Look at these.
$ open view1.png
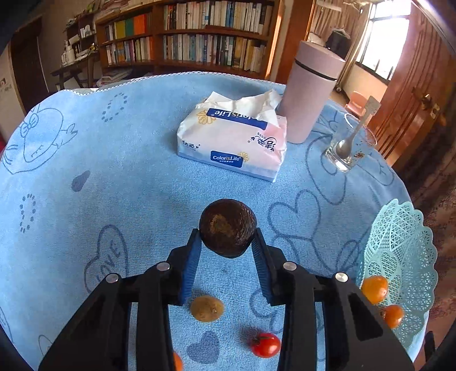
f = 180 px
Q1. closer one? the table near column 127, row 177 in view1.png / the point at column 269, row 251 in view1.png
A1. point at column 269, row 251 in view1.png

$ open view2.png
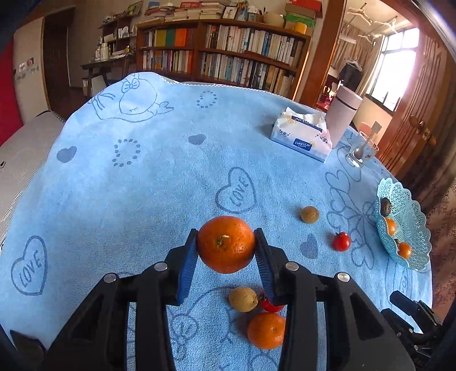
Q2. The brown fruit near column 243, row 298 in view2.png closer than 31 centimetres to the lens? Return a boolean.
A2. True

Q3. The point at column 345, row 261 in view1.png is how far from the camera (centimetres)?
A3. 16.5

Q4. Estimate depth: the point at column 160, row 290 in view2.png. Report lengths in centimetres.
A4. 6.1

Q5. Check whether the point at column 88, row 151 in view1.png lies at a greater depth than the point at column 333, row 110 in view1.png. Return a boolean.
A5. False

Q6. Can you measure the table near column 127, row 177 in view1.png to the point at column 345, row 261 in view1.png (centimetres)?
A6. 28.9

